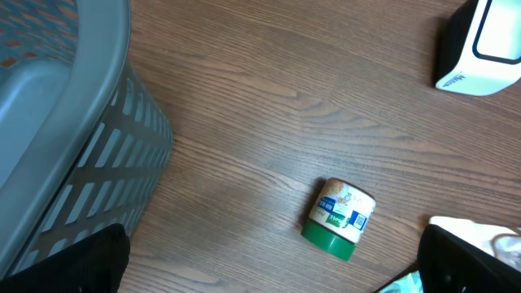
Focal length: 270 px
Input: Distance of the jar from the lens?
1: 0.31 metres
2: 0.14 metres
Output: 1
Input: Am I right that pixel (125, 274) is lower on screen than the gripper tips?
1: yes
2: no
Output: 1
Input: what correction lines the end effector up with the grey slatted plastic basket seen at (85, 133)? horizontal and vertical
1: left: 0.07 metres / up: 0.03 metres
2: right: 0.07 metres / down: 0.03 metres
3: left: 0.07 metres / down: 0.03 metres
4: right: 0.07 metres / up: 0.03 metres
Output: 1
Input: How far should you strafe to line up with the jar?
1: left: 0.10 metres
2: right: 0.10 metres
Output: 2
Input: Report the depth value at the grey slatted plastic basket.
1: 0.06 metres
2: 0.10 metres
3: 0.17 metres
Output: 2
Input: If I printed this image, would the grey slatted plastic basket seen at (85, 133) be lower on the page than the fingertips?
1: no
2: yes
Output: 1
